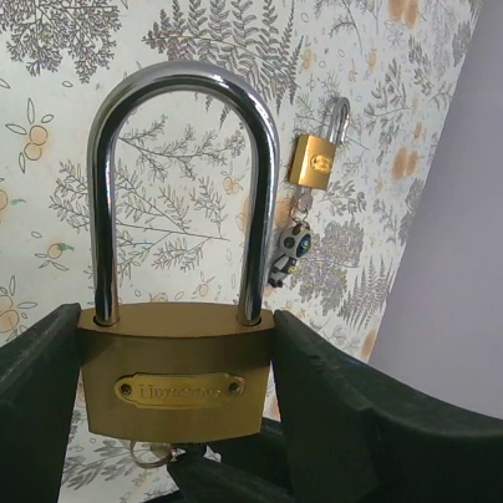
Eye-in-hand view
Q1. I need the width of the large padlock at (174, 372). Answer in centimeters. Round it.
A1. around 5 cm

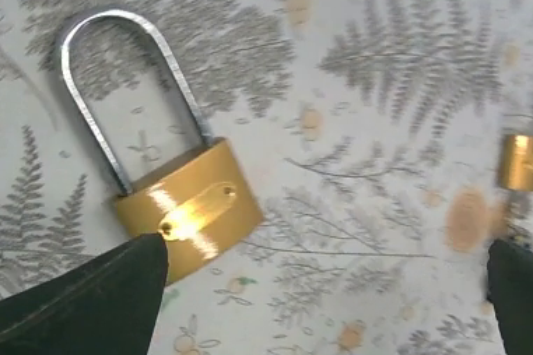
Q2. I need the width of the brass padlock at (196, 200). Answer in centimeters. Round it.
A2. around 5 cm

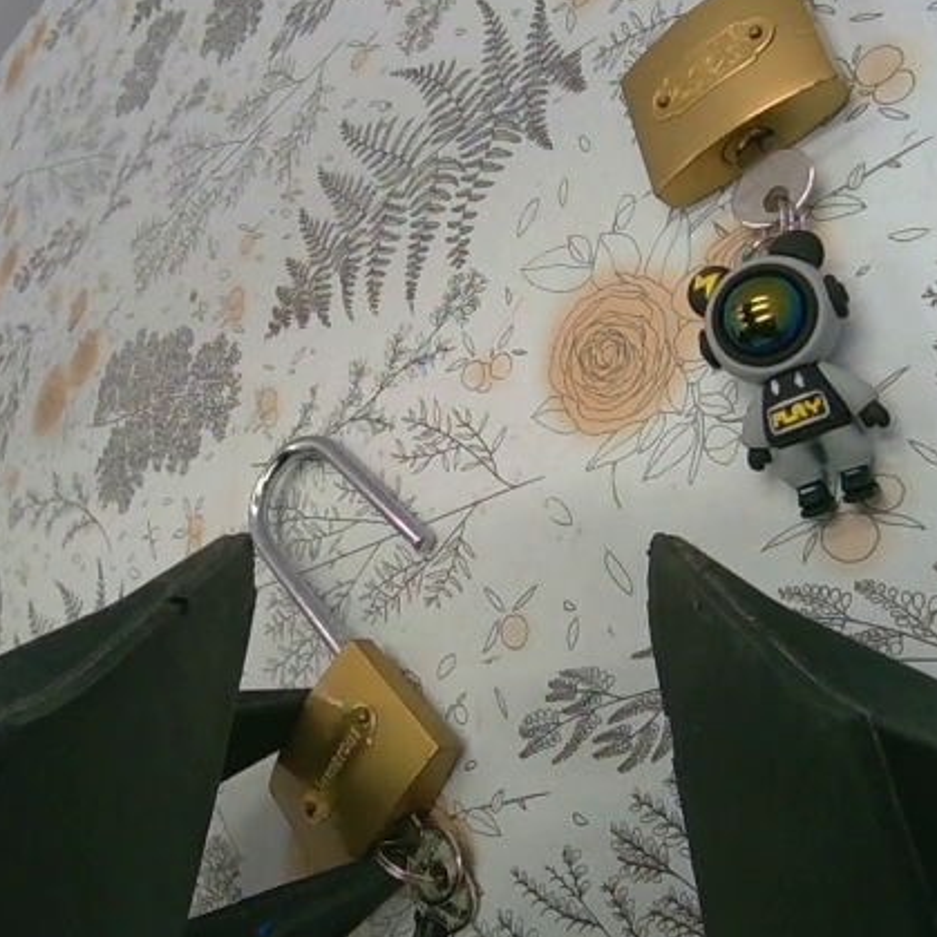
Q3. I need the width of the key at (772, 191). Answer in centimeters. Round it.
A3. around 2 cm

